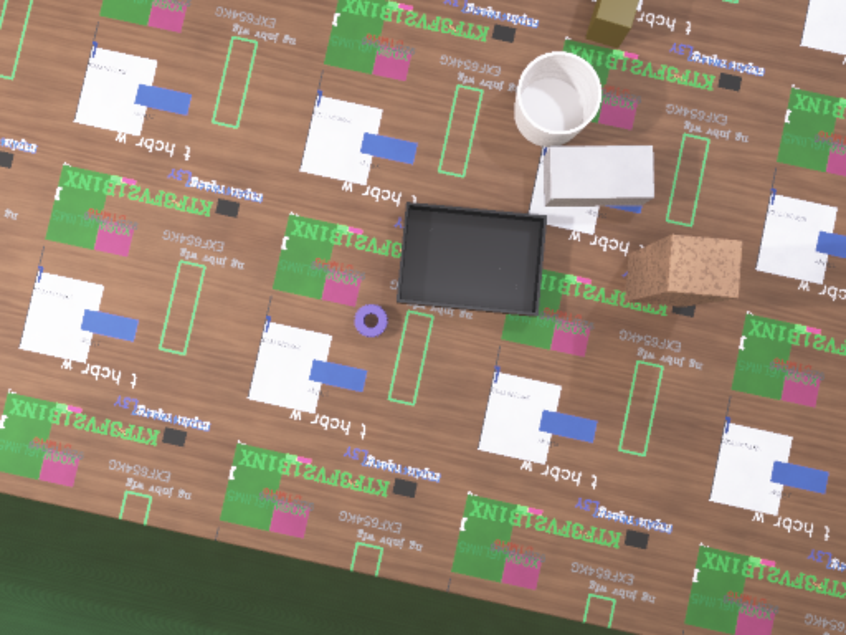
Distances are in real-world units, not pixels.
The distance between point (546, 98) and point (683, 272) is 11 inches.
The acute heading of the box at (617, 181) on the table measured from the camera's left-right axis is 1 degree.
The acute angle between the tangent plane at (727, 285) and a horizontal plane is 0 degrees.
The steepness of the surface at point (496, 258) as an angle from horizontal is 0 degrees.
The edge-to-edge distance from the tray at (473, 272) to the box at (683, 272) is 4 inches.
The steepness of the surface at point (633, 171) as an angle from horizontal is 0 degrees.
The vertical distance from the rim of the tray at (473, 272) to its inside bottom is 1 inch.
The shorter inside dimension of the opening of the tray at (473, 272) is 4 inches.
